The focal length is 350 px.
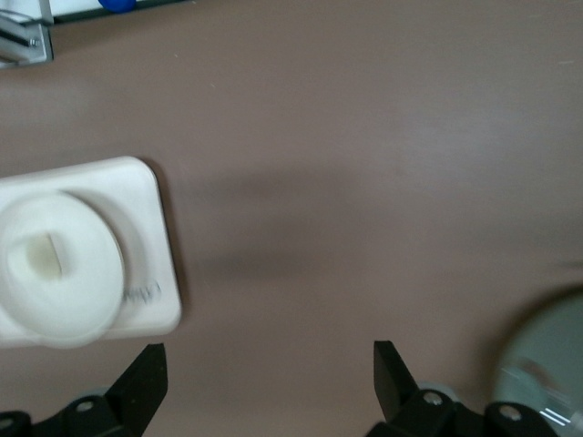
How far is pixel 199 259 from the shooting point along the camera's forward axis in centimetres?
43.8

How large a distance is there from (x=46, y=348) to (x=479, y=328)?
0.573m

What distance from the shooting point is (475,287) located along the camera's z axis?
389 mm

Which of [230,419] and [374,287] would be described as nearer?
[374,287]

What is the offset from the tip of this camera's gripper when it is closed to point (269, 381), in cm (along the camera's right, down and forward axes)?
(-2.1, 14.7, 28.4)

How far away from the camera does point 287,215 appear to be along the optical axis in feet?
1.352

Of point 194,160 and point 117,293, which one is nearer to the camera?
point 194,160

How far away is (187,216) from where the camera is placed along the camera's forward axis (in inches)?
17.02

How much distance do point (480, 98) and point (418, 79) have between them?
6.6 cm

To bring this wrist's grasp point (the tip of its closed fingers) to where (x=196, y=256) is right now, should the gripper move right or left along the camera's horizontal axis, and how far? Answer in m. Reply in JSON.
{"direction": "left", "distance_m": 0.110}

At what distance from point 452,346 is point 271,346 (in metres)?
0.215

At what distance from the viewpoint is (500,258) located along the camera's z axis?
381 millimetres

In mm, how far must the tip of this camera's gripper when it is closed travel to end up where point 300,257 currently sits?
255

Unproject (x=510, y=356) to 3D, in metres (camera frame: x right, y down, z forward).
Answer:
(0.223, 0.141, 0.360)

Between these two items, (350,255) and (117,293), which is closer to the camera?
(350,255)

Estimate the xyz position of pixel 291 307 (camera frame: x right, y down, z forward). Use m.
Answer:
(-0.003, 0.106, 0.428)

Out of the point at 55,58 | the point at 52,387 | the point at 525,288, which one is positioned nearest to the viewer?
the point at 525,288

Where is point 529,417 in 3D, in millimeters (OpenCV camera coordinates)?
(62, 52, 92)

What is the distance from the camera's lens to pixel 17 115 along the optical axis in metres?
0.448

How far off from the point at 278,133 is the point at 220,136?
0.224ft

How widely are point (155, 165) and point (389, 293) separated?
319 millimetres

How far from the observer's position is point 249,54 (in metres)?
0.392

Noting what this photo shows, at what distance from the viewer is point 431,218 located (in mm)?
386

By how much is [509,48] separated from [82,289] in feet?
1.887

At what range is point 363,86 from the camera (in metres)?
0.378

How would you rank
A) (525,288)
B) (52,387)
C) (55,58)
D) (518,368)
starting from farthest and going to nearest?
(52,387) > (55,58) > (525,288) > (518,368)

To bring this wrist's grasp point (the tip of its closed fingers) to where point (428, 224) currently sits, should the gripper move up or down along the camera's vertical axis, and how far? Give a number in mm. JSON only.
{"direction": "up", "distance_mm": 55}
